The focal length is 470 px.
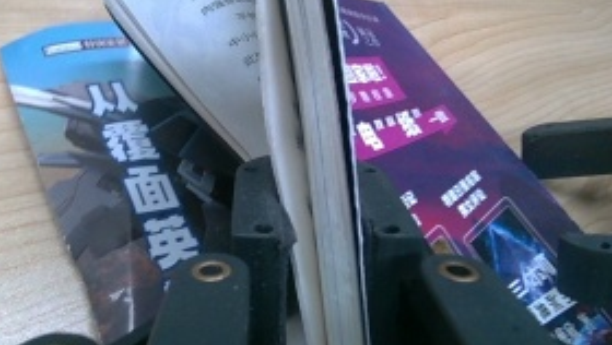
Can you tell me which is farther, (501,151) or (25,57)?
(501,151)

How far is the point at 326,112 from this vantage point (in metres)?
0.074

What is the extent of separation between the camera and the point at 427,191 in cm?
17.6

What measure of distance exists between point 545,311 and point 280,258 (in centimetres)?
12.5

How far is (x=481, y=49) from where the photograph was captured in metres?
0.280

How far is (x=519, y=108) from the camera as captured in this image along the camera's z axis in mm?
255

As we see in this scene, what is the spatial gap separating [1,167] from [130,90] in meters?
0.045

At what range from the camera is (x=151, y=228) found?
0.126 metres

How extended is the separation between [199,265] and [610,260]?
0.432 feet

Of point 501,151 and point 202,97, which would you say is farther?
point 501,151

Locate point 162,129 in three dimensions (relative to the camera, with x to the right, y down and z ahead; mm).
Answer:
(-44, -13, 143)

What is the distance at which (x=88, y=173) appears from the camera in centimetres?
12.9

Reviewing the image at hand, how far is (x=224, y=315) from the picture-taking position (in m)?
0.061

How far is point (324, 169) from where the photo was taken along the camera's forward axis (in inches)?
2.93

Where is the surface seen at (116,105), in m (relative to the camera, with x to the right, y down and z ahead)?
(-0.060, -0.021, 0.145)

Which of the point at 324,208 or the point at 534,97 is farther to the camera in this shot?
the point at 534,97

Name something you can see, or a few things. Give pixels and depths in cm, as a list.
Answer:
- blue printed page [97,138]: 13.6 cm
- purple cover [427,127]: 20.0 cm

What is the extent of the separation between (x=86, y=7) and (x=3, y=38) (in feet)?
0.115
